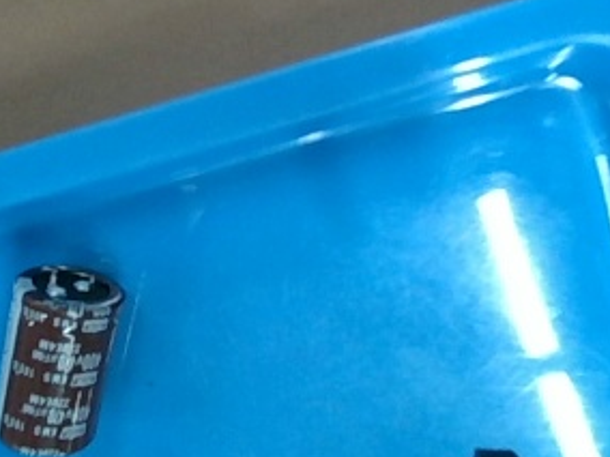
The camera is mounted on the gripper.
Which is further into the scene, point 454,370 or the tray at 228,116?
It's point 454,370.

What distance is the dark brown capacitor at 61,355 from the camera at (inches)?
It's about 8.7 in away.

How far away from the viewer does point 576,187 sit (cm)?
Depth: 23.0 cm.

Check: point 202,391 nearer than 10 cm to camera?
no

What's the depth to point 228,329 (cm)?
Depth: 24.6 cm.

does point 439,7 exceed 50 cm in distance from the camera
no

